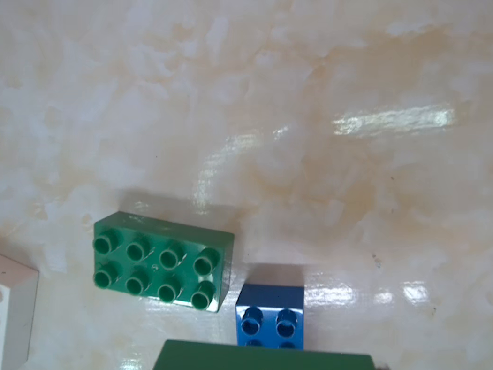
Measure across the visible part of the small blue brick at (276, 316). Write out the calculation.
Physical size ~ 3.1 cm
Opposite edges: (236, 314), (303, 318)
Size in pixels = sqrt((303 - 236)**2 + (318 - 314)**2) = 67 px
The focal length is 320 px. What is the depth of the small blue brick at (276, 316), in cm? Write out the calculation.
Depth = focal length * physical size / size in pixels = 320 * 3.1 / 67 = 14.8 cm
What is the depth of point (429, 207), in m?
0.142
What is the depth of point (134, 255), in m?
0.146
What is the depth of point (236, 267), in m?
0.164
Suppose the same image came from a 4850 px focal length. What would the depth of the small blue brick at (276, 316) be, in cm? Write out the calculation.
Depth = focal length * physical size / size in pixels = 4850 * 3.1 / 67 = 224.4 cm
